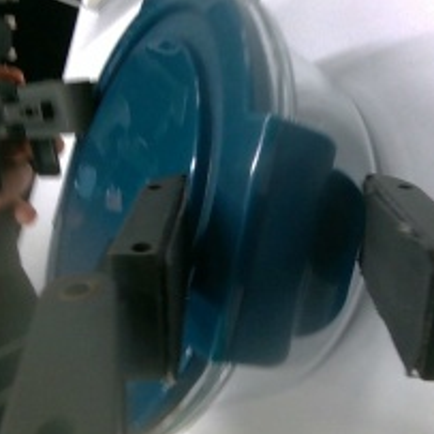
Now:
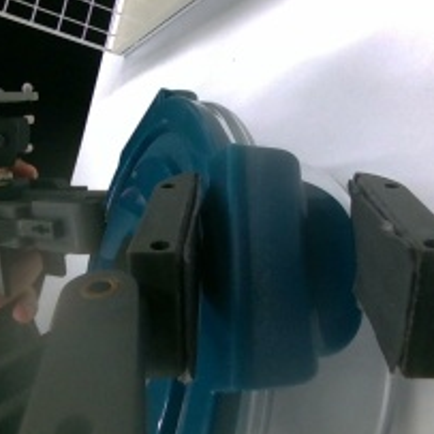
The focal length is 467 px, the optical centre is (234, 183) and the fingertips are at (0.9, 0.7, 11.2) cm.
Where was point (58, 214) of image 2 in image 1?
[46, 96]
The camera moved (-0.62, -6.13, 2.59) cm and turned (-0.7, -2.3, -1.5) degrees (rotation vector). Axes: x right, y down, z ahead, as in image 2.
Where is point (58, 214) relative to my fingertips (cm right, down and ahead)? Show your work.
In image 1: (46, 96)
Lens distortion: small
Without the rotation = (46, 96) rotated by (0.7, 2.3, 1.5) degrees = (69, 87)
Parallax in y = 87 - 214 = -127 px
Pixels from centre = 87 - 183 = -96 px
Depth = (focal length * move down - pixels from centre * move ahead) / parallax = (467 * (-6.13) - (-96) * 2.59) / (-127) = (-2862.71 - (-248.64)) / (-127) = -2614.07 / (-127) = 20.6 cm
Right of the camera = (x - centre x) * depth / focal length = (58 - 234) * 20.6 / 467 = -7.8 cm
Down from the camera = (y - centre y) * depth / focal length = (214 - 183) * 20.6 / 467 = 1.4 cm
Offset = (right, down, depth) - fingertips = (-7.8, 1.4, 20.6) - (0.9, 0.7, 11.2) = (-8.7, 0.7, 9.4) cm
Is that point where the fingertips would close? no
